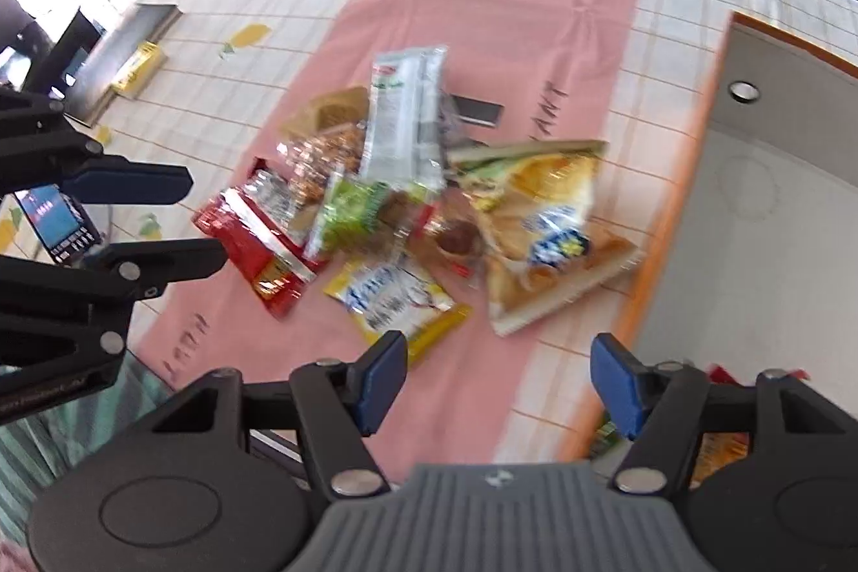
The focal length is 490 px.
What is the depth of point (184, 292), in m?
0.344
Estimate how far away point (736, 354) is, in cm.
29.8
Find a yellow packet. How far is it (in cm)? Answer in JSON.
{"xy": [394, 293], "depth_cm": 32.0}
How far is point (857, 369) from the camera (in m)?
0.280
